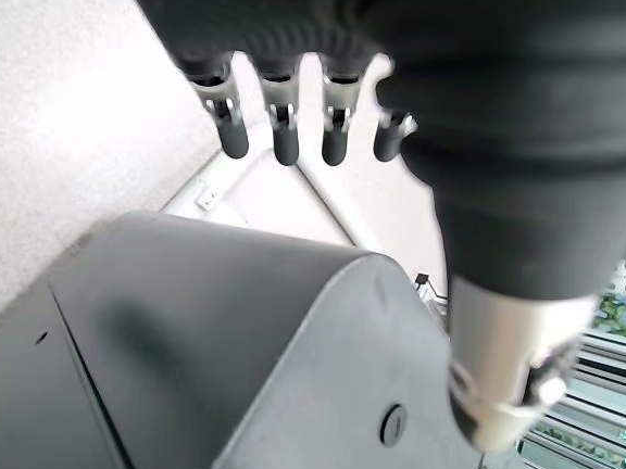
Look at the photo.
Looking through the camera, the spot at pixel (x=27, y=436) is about 163 mm away.
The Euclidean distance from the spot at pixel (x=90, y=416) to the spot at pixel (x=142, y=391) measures 29 mm.
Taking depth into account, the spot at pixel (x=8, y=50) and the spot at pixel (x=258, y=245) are 433 mm apart.
